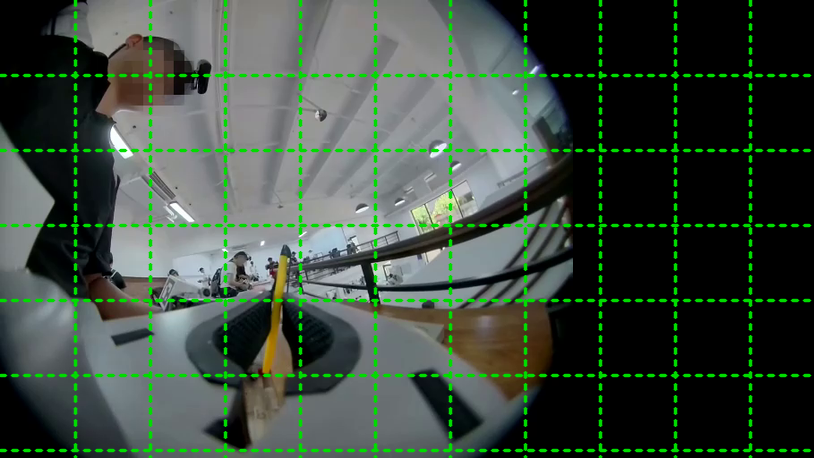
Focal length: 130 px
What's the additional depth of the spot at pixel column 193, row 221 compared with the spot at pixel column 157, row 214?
0.98m.
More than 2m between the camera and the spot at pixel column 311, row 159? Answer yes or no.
Yes.
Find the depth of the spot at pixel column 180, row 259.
4.71m.
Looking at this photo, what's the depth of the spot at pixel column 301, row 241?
5.51m.
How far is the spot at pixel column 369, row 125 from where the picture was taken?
2.70m.
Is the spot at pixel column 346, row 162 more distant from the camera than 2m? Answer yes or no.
Yes.
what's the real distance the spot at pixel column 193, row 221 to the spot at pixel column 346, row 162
5.33m.
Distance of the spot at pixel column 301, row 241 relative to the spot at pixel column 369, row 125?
4.58m.
